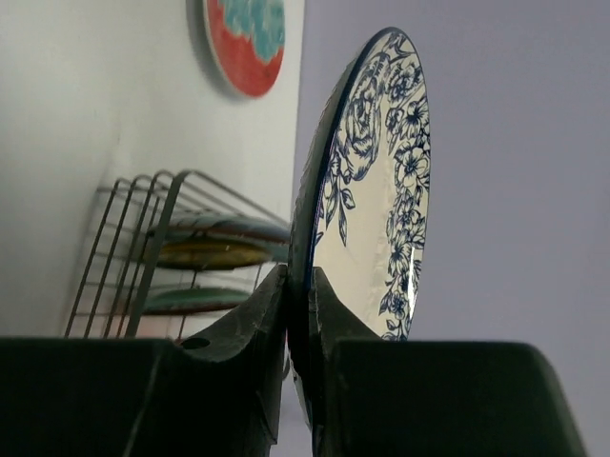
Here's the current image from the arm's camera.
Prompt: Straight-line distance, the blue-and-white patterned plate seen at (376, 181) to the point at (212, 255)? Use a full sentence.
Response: Between the blue-and-white patterned plate seen at (376, 181) and the point at (212, 255), the distance is 24.8cm.

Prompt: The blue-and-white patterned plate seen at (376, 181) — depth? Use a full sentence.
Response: The picture puts the blue-and-white patterned plate seen at (376, 181) at a depth of 22.5cm.

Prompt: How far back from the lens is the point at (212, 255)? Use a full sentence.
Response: The distance between the lens and the point at (212, 255) is 41.3cm.

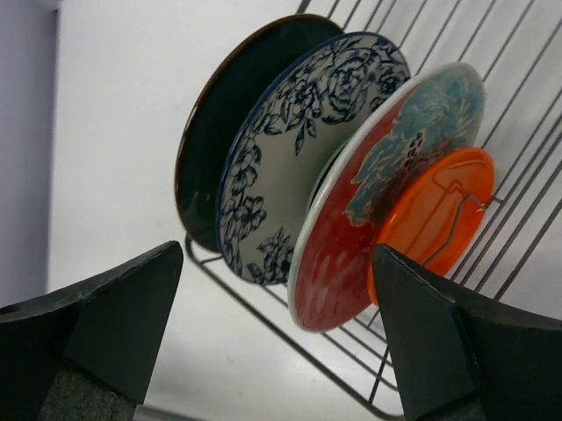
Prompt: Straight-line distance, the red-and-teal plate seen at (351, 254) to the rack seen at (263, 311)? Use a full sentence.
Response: Between the red-and-teal plate seen at (351, 254) and the rack seen at (263, 311), the distance is 21.0cm.

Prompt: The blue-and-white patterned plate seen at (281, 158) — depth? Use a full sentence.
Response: The picture puts the blue-and-white patterned plate seen at (281, 158) at a depth of 24.6cm.

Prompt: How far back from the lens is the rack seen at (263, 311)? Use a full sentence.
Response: The distance between the lens and the rack seen at (263, 311) is 42.4cm.

